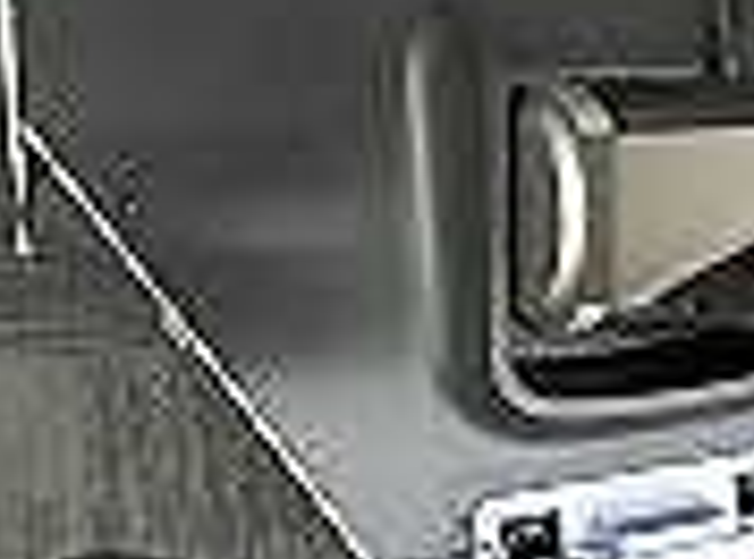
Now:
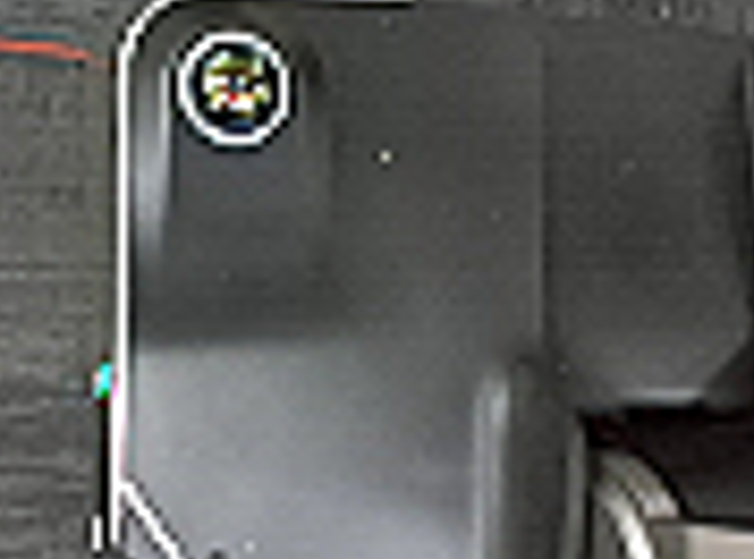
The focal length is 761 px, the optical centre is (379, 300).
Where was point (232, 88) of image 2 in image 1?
out of view
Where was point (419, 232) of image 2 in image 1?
out of view
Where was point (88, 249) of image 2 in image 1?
hidden
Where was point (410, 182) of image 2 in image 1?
out of view
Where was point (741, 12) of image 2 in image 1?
out of view
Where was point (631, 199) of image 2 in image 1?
out of view
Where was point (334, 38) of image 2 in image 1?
out of view
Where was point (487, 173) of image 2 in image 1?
out of view
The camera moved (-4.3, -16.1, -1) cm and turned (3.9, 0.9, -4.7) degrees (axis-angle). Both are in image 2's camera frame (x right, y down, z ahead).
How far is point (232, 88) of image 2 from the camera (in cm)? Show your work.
In image 1: out of view, so can't triangulate
Depth ≈ 36.5 cm
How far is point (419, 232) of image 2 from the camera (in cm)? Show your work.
In image 1: out of view, so can't triangulate
Depth ≈ 40.7 cm
